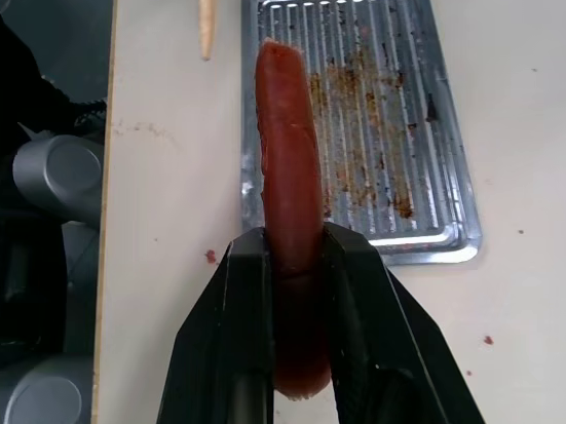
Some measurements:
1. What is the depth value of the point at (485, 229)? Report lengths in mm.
244mm
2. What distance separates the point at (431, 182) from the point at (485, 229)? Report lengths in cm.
4cm
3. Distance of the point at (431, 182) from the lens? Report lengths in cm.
25cm
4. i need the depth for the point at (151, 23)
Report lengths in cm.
31cm
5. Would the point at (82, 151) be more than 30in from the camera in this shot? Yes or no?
No
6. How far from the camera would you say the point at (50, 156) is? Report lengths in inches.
16in
